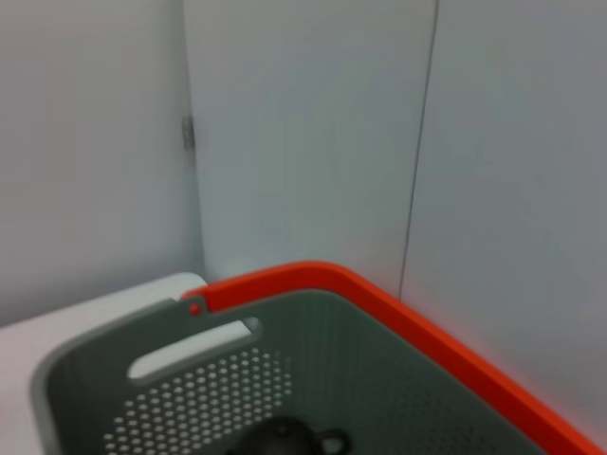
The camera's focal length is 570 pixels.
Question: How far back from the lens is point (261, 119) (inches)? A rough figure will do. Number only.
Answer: 23

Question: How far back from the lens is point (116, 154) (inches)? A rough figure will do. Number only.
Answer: 28

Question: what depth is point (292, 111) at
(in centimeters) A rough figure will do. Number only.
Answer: 53

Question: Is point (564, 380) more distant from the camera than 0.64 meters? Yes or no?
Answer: No

